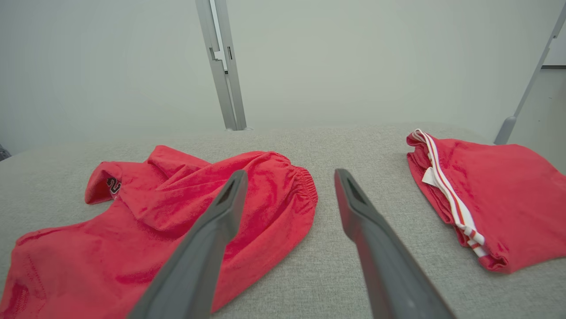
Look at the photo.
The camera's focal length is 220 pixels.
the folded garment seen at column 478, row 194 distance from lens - 23.6 centimetres
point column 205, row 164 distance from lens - 27.8 centimetres
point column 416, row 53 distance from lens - 64.6 centimetres
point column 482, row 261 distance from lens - 18.5 centimetres
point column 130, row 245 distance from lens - 20.6 centimetres
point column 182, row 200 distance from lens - 21.5 centimetres
